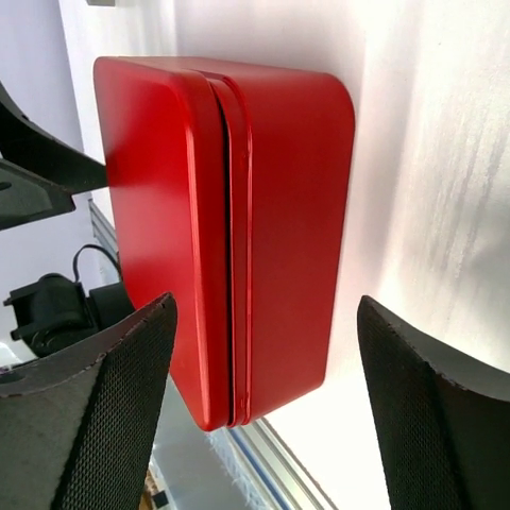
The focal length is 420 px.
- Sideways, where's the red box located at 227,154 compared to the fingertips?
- Should be 1.4 cm to the left.
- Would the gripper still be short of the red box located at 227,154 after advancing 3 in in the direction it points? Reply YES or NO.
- NO
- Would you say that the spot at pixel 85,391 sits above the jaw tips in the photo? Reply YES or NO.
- NO.
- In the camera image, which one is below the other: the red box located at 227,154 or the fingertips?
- The fingertips appear below the red box located at 227,154 in the camera image.
